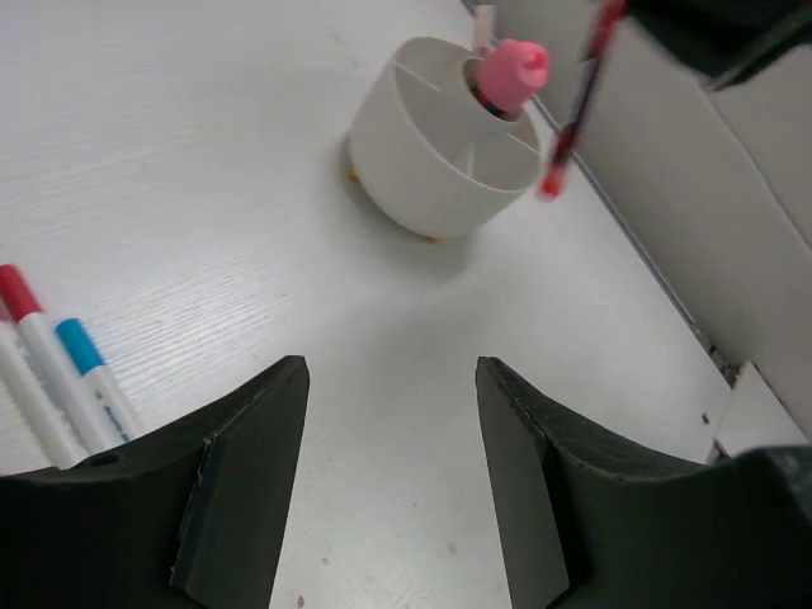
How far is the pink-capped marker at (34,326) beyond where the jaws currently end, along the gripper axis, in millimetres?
roughly 68 millimetres

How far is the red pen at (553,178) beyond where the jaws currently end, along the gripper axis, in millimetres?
roughly 97 millimetres

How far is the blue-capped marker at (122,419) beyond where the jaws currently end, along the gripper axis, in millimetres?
roughly 35 millimetres

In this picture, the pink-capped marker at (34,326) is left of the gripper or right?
left

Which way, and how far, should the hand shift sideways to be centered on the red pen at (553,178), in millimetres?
68 millimetres right

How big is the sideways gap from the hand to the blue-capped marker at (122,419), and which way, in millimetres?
141 millimetres left

